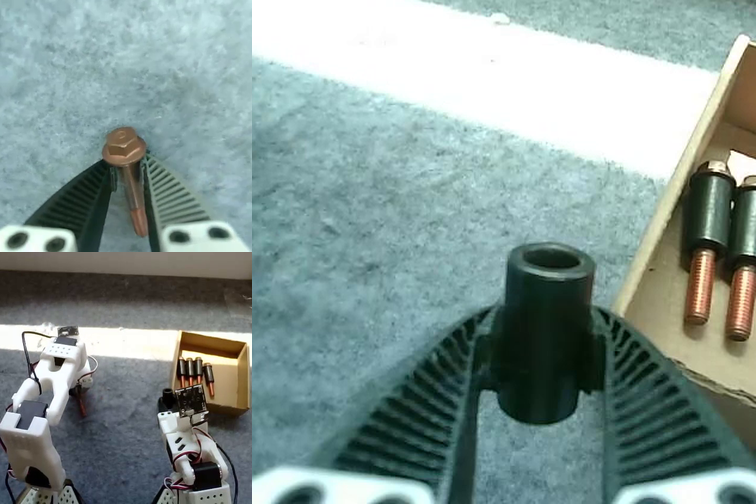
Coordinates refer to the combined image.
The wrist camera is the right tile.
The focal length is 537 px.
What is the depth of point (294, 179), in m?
0.240
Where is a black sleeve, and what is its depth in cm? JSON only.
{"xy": [549, 289], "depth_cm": 10.7}
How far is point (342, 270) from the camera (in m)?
0.218
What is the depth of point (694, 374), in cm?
15.8
